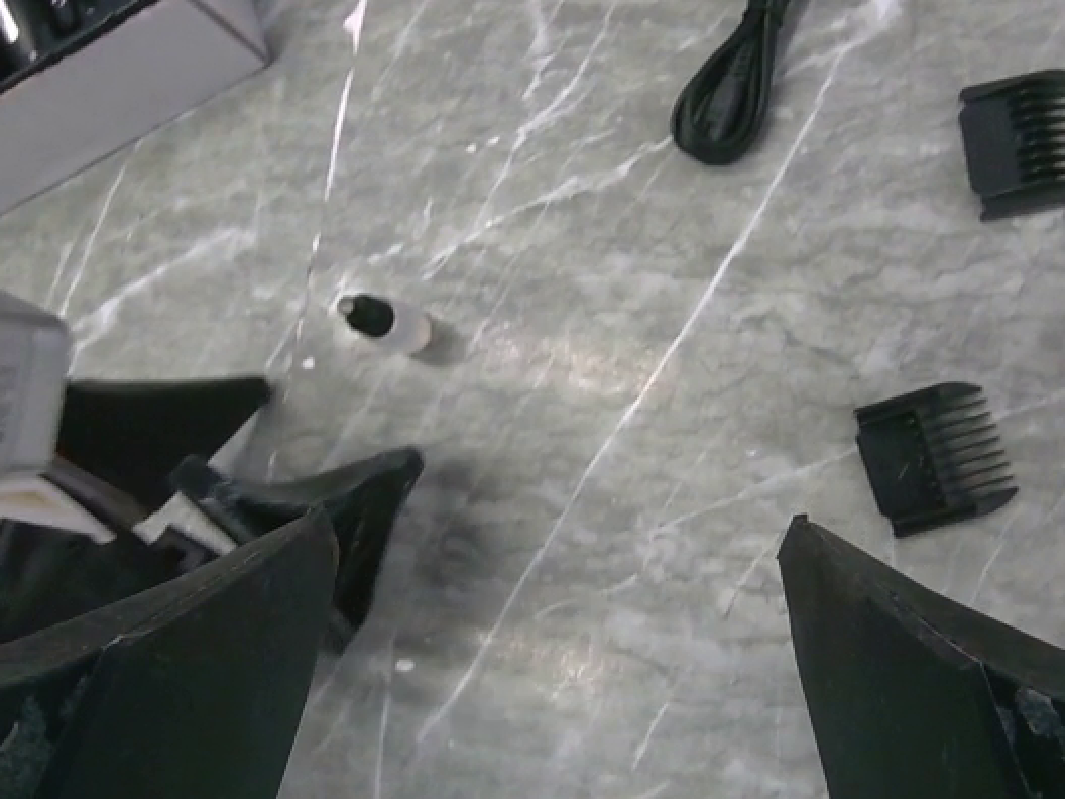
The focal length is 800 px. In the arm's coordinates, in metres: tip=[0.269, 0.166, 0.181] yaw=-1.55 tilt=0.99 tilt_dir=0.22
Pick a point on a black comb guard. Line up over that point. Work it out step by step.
Black comb guard: at (1027, 122)
Where the gripper would land: (700, 521)
Gap right in the image ~ 0.121 m
Gap up in the image ~ 0.143 m
Image right, in the arm's axes = (cos(yaw), sin(yaw)) = (cos(-1.55), sin(-1.55)) = (0.021, -1.000)
Image up, in the arm's axes = (-sin(yaw), cos(yaw)) = (1.000, 0.021)
Move = gap right * image right + gap up * image up = 0.121 * (0.021, -1.000) + 0.143 * (1.000, 0.021) = (0.146, -0.118) m
Target = tip + move = (0.269, 0.166) + (0.146, -0.118) = (0.415, 0.048) m
Length of the move = sqrt(0.146**2 + (-0.118)**2) = 0.188 m
Lined up to begin with (within 0.02 m)? 0.188 >= 0.02, so no
